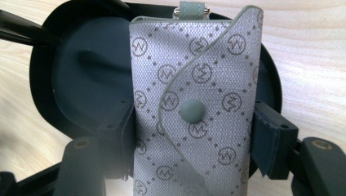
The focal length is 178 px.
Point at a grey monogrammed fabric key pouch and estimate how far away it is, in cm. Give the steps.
Location: (196, 110)
Edge pixels: (134, 102), (254, 100)
Span in pixels = sqrt((254 - 134)^2 + (102 - 100)^2) = 120 px
Real span: about 5.2 cm
Depth = focal length * real span / span in pixels = 178 * 5.2 / 120 = 7.7 cm
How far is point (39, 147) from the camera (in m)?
0.263
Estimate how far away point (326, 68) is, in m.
0.129
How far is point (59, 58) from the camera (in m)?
0.252
